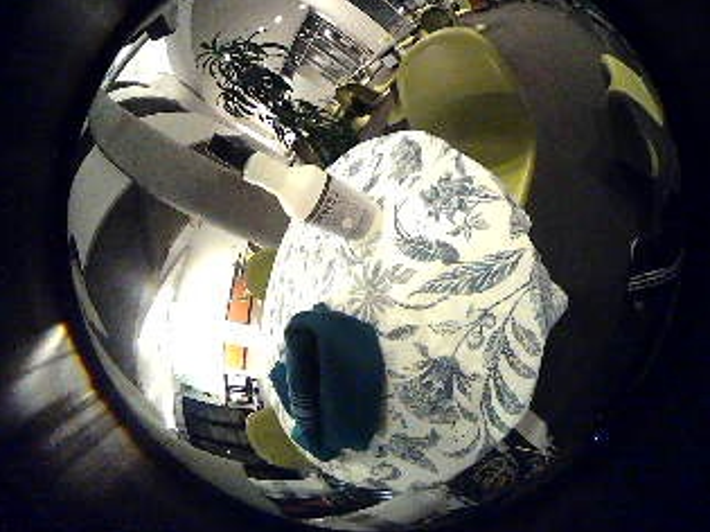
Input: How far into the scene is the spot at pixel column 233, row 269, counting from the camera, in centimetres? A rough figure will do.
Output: 474 centimetres.
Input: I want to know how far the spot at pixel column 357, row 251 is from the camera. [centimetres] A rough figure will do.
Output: 30 centimetres.
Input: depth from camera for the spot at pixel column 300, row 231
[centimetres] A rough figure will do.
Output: 61 centimetres.
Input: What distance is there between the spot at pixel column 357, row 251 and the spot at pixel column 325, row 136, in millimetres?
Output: 1547 millimetres.
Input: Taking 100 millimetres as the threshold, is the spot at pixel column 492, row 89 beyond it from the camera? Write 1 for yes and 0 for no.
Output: 1
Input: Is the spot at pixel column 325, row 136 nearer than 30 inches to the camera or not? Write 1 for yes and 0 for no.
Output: 0
